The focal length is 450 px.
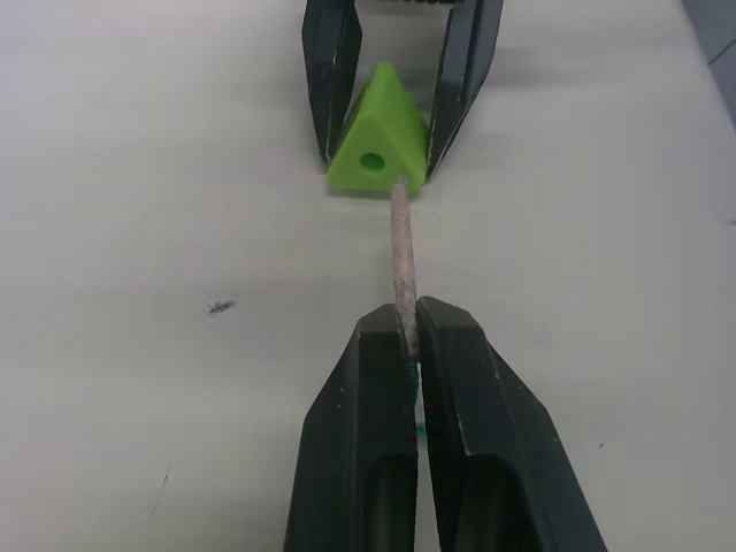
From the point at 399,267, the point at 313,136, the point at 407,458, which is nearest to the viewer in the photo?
the point at 407,458

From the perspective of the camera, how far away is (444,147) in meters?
0.14

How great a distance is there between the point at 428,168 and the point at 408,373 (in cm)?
8.8

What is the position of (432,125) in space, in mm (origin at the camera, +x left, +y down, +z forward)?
(-20, -45, 137)

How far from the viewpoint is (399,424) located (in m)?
0.06

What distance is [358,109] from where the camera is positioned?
0.13 metres

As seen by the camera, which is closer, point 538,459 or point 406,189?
point 538,459

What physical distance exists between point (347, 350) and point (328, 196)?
8.1cm

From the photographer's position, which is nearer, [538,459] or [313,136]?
[538,459]

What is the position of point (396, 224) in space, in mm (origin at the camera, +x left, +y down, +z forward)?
(-7, -13, 119)

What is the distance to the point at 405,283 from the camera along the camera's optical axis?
0.10 metres

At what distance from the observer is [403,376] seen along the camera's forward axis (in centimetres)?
6.7

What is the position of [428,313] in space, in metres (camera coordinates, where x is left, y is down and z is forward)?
(-0.011, 0.007, 0.086)

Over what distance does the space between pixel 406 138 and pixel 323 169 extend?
32 mm

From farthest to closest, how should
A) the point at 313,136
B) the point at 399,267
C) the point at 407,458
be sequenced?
the point at 313,136 > the point at 399,267 > the point at 407,458

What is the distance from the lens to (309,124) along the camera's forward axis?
0.16m

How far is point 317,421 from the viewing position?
0.217ft

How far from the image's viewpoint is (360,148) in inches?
5.19

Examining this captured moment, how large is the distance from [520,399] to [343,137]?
0.10 m

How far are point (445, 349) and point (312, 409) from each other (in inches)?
0.90

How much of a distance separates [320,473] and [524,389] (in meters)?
0.03

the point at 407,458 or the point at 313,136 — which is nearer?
the point at 407,458

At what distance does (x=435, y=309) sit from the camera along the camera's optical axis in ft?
0.28
